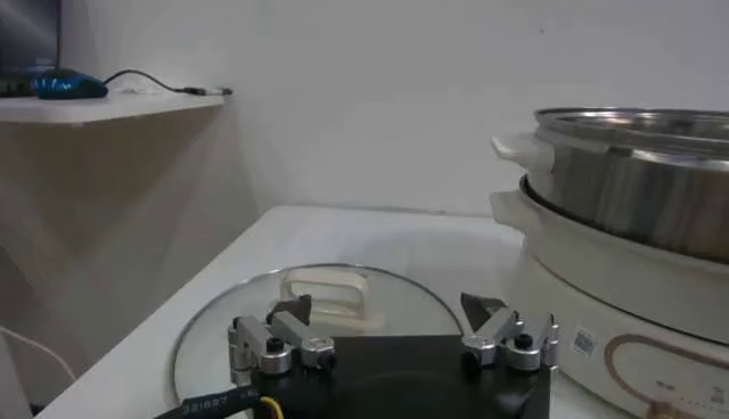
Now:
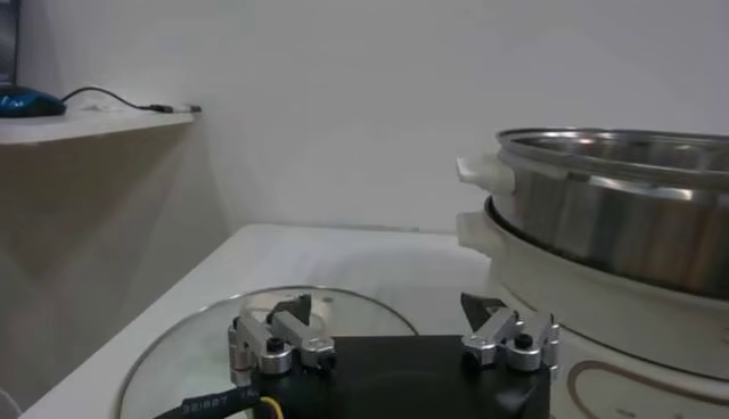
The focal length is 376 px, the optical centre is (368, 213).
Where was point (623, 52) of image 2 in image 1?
[664, 29]
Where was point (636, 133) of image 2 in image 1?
[677, 113]
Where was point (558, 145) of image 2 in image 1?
[598, 123]
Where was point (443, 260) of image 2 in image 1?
[471, 240]
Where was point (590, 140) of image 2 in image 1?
[630, 120]
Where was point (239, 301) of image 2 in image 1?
[279, 275]
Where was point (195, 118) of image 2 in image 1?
[226, 101]
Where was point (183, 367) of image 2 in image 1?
hidden
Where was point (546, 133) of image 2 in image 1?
[584, 113]
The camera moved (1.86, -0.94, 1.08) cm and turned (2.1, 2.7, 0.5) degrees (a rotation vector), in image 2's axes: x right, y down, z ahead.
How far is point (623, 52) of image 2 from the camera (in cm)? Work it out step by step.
In image 1: (664, 29)
Lens distortion: small
Without the rotation = (664, 29) rotated by (-2.1, -2.7, -0.5) degrees = (630, 49)
Disparity in x = 630 − 623 = 7 px, too small to triangulate
Depth by eye ≈ 58.7 cm
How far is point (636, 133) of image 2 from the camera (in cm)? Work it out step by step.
In image 1: (677, 113)
Lens distortion: small
Without the rotation = (677, 113) rotated by (-2.1, -2.7, -0.5) degrees = (645, 128)
Disparity in x = 645 − 636 = 9 px, too small to triangulate
Depth by eye ≈ 42.5 cm
